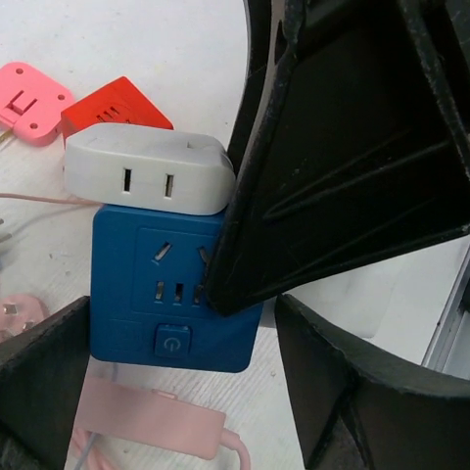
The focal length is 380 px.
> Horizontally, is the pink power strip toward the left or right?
left
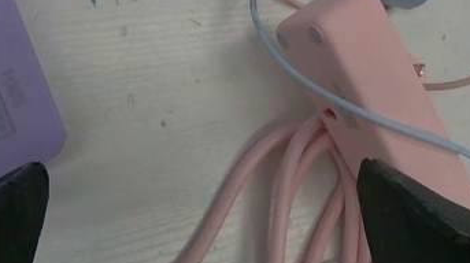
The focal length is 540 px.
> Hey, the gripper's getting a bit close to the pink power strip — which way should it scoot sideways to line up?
right
